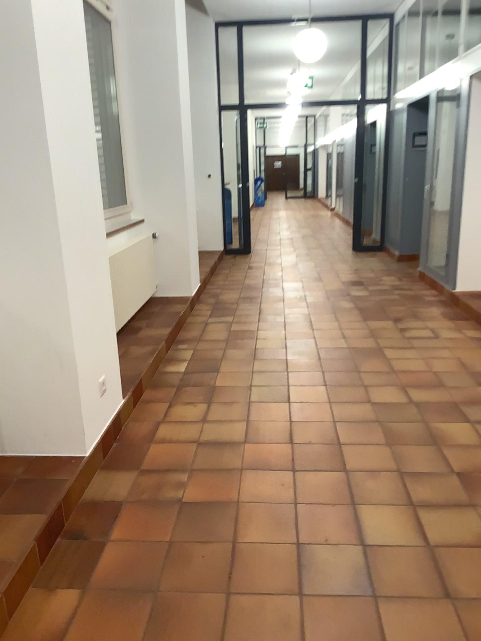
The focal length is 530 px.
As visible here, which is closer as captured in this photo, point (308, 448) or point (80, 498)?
point (80, 498)

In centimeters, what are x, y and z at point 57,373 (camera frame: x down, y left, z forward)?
(27, 83, 242)

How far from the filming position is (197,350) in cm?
416

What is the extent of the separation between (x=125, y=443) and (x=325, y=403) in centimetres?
121

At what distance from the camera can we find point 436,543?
2012 mm

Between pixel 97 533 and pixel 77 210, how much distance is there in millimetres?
1388

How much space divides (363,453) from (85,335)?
1.48 m

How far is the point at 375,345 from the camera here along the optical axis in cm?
417

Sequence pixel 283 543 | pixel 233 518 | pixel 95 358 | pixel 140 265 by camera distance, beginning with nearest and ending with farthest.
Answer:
pixel 283 543 < pixel 233 518 < pixel 95 358 < pixel 140 265

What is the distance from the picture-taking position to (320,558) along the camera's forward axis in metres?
1.95

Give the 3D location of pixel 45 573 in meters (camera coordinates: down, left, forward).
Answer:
(0.95, 0.71, 1.93)

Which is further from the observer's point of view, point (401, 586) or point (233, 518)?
point (233, 518)

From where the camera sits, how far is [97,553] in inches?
79.6

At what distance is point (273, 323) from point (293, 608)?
3177 mm

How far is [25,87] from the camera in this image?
210cm

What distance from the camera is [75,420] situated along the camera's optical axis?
2482 mm

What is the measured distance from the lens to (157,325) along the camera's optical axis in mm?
4574

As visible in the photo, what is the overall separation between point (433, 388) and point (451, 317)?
5.39ft

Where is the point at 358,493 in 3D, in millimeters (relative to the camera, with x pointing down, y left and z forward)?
(790, -522, 2330)

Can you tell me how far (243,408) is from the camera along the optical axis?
3201 millimetres

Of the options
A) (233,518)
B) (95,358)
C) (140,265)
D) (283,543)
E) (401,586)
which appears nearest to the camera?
(401,586)

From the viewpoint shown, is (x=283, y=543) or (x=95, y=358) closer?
(x=283, y=543)

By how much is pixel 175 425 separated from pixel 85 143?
1569mm
